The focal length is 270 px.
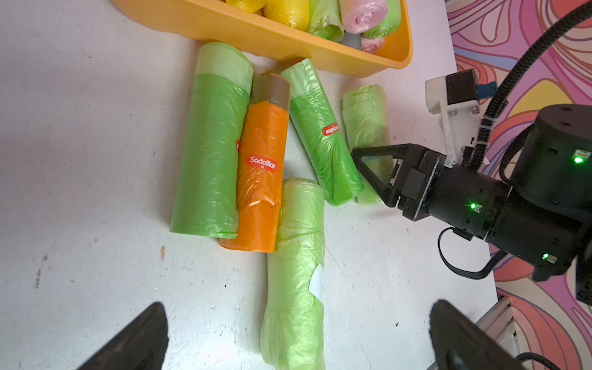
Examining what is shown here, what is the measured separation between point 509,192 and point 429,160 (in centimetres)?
7.2

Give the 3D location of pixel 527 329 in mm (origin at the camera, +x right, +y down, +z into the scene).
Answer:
(511, 297, 607)

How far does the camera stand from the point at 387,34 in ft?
1.044

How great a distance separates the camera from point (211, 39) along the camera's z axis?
0.735 feet

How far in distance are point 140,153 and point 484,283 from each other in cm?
65.0

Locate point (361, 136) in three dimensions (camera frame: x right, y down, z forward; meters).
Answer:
(0.081, -0.057, 0.327)

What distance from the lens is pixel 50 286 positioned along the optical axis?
0.543 feet

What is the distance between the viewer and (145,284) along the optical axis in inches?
7.73

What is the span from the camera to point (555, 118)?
204mm

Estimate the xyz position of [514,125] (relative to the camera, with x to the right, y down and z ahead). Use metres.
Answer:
(0.495, -0.128, 0.596)

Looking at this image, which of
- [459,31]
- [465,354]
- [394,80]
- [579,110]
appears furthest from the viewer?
[459,31]

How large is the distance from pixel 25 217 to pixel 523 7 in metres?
0.873

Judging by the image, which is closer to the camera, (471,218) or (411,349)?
(471,218)

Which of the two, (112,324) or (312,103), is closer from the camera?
(112,324)

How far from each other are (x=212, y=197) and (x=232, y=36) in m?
0.128

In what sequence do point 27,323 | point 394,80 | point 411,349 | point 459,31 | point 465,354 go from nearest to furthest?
point 465,354, point 27,323, point 411,349, point 394,80, point 459,31

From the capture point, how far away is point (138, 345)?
3.34 inches

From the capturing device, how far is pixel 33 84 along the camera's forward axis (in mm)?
167

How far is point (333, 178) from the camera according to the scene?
0.281m

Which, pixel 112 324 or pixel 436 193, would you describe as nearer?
pixel 112 324

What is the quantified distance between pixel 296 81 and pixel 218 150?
108mm

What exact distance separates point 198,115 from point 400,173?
0.668ft

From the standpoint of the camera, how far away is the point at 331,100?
339mm
